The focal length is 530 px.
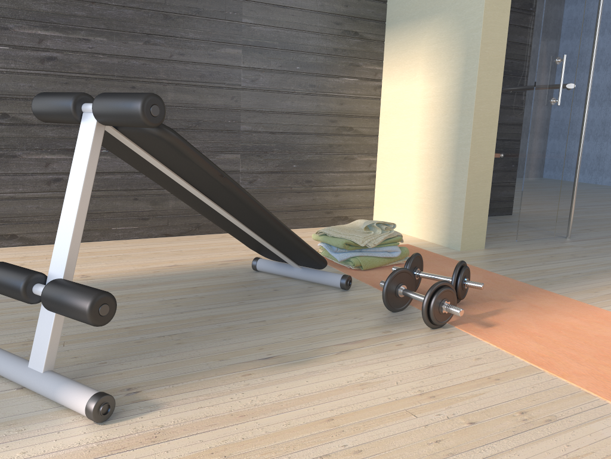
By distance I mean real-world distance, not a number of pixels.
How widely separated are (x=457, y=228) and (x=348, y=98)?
45.5 inches

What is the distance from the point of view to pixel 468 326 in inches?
74.9

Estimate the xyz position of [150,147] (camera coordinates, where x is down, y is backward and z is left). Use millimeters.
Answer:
(-226, -1458, 428)

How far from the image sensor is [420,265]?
2.27 meters

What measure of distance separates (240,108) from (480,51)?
1.41m

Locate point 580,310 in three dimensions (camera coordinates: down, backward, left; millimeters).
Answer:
(325, -2126, -1104)

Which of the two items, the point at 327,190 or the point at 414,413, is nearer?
the point at 414,413

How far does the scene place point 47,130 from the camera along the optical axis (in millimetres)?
2751

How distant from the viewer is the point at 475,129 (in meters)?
2.98

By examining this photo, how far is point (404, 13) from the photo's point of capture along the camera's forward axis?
3.41 m

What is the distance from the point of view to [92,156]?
1.34 m

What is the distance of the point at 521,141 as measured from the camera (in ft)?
12.9

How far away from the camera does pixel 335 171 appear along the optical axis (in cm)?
362

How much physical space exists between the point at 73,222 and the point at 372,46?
2759 millimetres

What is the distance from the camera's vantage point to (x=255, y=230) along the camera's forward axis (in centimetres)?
197

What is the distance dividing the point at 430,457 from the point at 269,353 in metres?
0.62

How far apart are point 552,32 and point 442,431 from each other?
2778 mm

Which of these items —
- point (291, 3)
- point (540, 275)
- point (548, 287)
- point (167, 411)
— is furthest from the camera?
point (291, 3)

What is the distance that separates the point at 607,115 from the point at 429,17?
5708mm

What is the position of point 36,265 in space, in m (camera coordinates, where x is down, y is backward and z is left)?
(0.17, -2.46, 1.25)

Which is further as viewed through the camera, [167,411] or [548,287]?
[548,287]

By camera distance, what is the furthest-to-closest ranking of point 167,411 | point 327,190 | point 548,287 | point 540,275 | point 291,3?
point 327,190 > point 291,3 > point 540,275 > point 548,287 > point 167,411

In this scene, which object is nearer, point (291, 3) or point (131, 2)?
point (131, 2)
